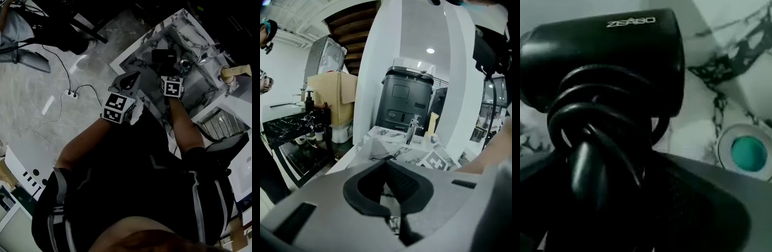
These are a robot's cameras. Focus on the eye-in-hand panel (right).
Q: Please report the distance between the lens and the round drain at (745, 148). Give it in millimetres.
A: It's 178 mm away.
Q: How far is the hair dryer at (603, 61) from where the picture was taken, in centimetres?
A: Maybe 8.6 cm.
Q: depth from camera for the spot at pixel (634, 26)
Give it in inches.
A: Looks like 3.3 in.
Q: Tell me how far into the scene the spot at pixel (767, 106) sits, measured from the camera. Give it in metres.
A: About 0.174 m from the camera.
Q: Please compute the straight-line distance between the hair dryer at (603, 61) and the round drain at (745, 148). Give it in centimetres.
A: 16.2 cm or so.
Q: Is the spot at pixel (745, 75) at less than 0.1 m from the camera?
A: No
